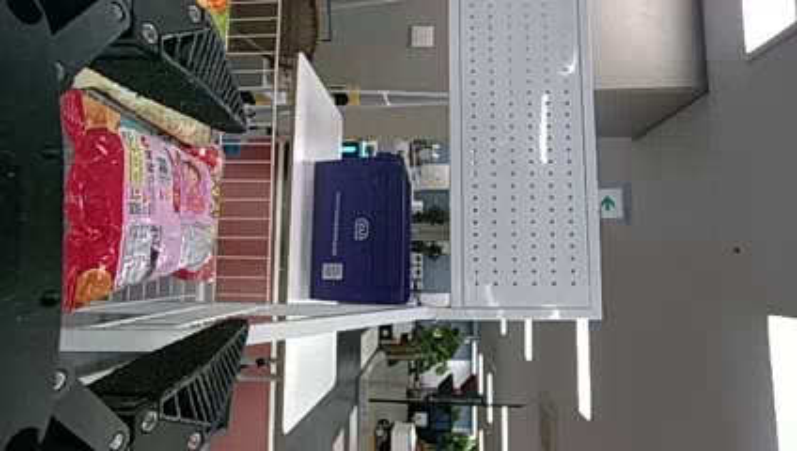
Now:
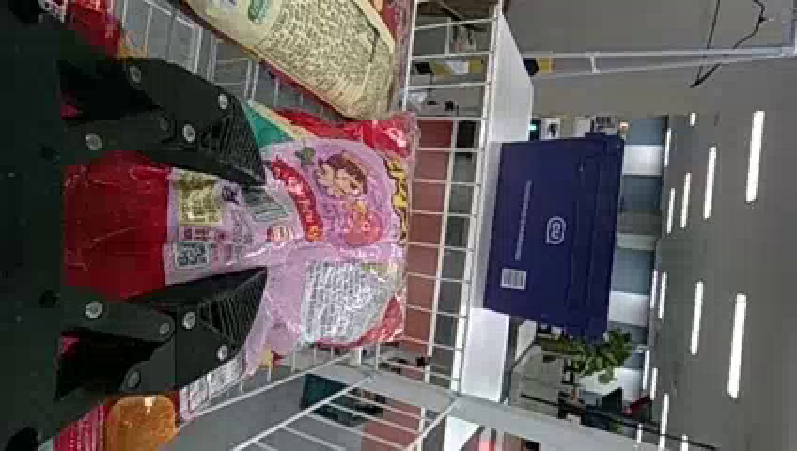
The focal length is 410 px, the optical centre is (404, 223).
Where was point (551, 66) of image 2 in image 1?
[359, 99]
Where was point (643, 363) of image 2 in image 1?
[471, 352]
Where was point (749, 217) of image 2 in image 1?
hidden
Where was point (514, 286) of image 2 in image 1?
[333, 277]
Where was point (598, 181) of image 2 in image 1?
[388, 188]
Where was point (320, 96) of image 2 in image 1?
[170, 132]
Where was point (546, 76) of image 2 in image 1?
[354, 106]
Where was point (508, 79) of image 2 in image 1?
[315, 110]
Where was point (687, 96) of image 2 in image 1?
hidden
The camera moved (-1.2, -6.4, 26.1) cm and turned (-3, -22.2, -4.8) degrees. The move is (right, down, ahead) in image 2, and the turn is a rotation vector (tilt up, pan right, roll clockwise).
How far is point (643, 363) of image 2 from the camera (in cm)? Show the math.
Same point in image 1: (471, 352)
Lens distortion: small
Without the rotation = (471, 352) rotated by (3, 22.2, 4.8) degrees = (639, 359)
Disparity in x = 639 - 643 = -4 px, too small to triangulate
Estimated depth: about 818.5 cm
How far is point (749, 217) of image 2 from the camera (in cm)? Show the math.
Same point in image 1: hidden, so can't triangulate
Estimated depth: about 462.4 cm
